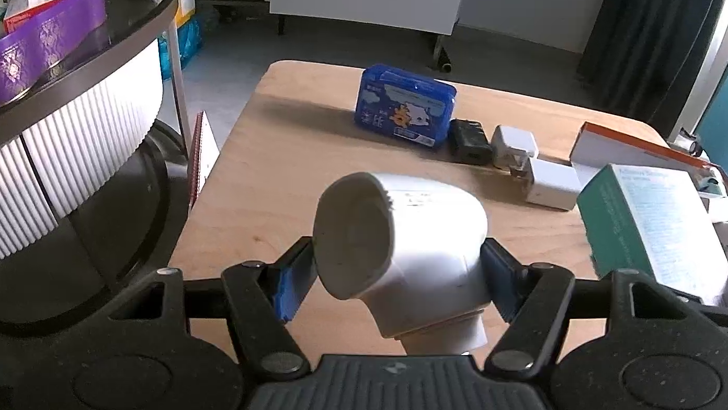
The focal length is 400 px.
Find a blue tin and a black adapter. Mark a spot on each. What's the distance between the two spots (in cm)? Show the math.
Blue tin: pixel (405, 106), depth ~ 32.0 cm
Black adapter: pixel (469, 141), depth ~ 32.3 cm
Offset in the image plane ~ 6.0 cm
Depth offset = 32.3 - 32.0 = 0.3 cm
Distance = sqrt(offset in the image plane**2 + depth offset**2) = sqrt(6.0**2 + 0.3**2) = 6.0 cm
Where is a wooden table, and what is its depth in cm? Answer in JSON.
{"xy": [275, 197], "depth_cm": 26.8}
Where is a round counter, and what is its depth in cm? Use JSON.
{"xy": [77, 92], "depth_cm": 27.2}
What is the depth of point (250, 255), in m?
0.226
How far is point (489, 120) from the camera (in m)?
0.409
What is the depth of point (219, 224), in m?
0.241
